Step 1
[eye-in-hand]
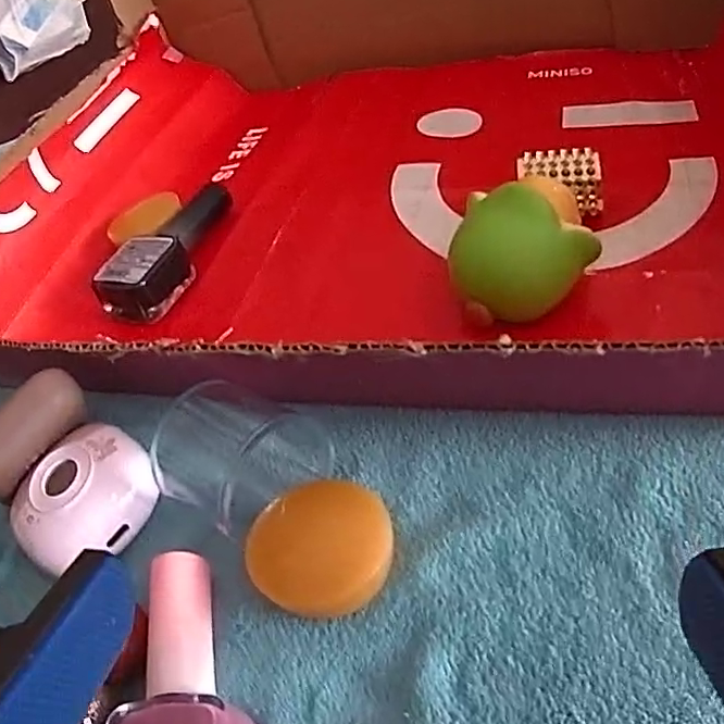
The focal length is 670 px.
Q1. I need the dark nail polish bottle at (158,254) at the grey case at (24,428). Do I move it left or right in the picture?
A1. Left

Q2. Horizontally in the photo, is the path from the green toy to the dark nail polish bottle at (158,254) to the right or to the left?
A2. Left

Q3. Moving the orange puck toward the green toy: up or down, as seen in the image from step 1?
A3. Up

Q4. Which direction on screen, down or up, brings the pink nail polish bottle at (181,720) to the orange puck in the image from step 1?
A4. Up

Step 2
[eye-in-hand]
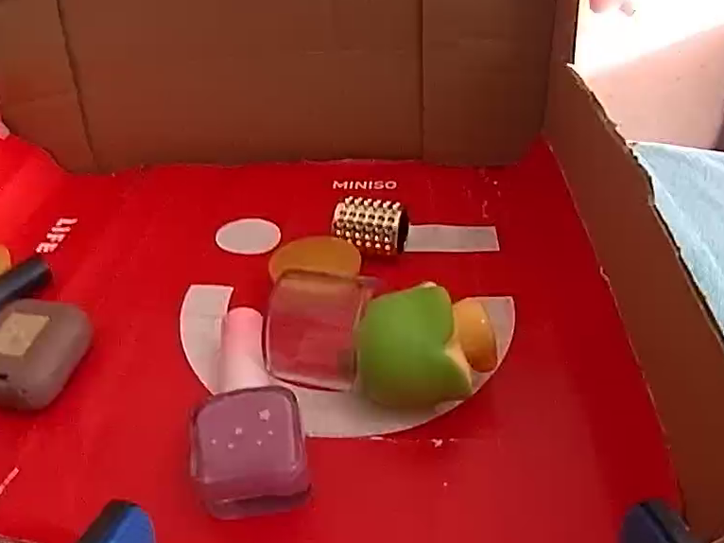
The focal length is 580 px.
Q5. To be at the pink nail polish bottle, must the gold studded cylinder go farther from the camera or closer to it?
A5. Closer

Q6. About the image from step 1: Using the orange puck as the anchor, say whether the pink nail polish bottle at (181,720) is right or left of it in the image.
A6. Left

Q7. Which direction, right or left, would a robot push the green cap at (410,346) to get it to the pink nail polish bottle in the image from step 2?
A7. Left

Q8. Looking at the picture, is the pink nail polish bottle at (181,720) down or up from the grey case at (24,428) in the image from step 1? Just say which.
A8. Down

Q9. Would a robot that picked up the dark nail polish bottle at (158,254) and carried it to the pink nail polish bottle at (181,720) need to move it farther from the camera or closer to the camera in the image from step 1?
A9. Closer

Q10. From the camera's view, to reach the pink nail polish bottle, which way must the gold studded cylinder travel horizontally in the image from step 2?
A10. Left

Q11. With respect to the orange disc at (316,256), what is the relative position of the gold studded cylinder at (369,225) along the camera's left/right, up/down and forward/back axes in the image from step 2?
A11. Right by 2.2 centimeters; up by 1.6 centimeters; forward by 1.5 centimeters

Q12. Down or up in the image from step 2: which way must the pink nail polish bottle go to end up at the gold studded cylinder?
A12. Up

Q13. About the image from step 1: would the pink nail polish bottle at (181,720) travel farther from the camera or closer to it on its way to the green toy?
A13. Farther

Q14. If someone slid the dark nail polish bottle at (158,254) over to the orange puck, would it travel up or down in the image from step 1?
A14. Down

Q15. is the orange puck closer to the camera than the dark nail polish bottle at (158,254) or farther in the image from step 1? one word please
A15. Closer

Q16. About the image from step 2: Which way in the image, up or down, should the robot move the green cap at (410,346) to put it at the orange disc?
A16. Up

